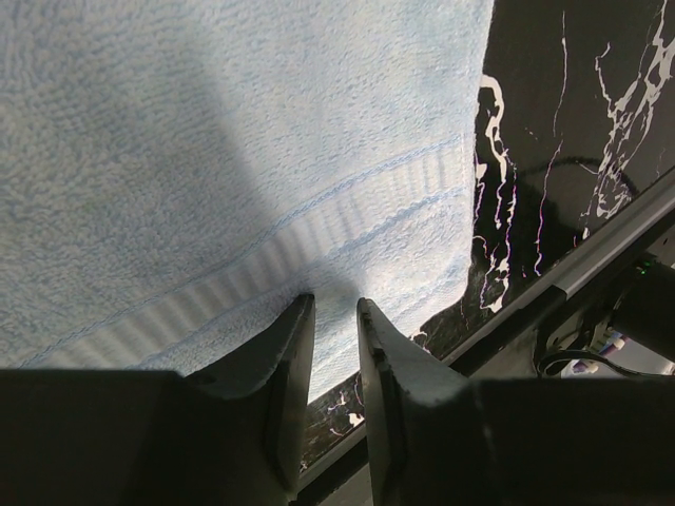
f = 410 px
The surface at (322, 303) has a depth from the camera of 16 cm.
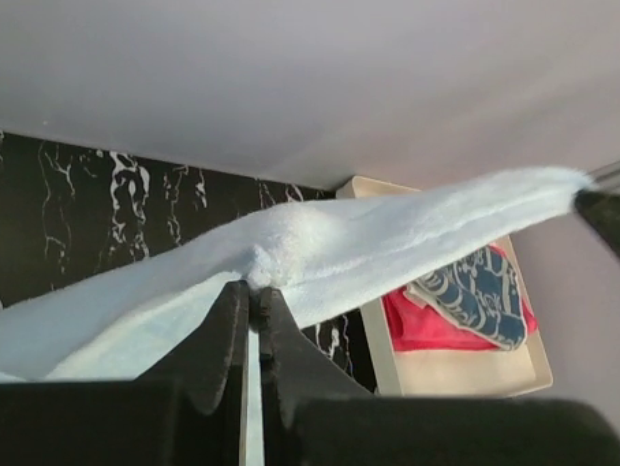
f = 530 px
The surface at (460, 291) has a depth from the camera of 65 cm.
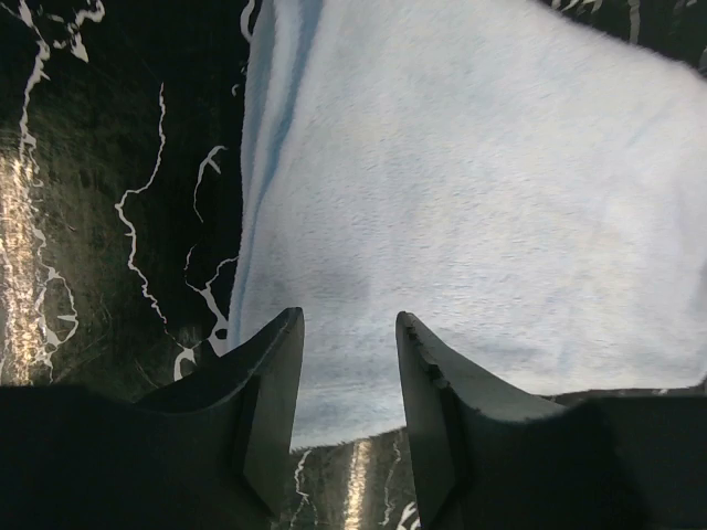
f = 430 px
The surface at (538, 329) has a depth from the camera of 22 cm.
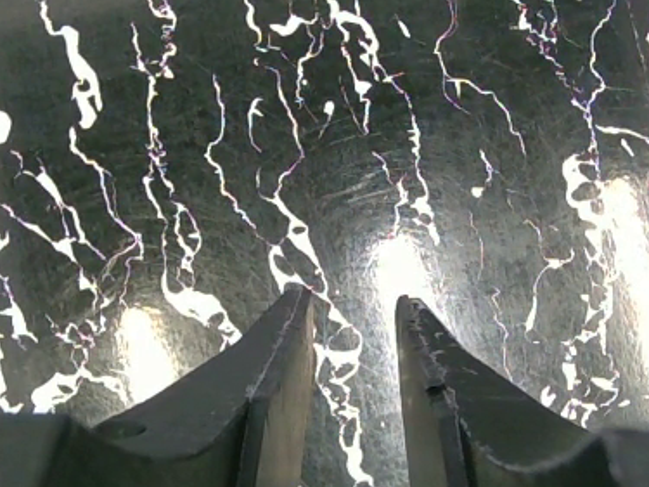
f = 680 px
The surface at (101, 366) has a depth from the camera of 34 cm.
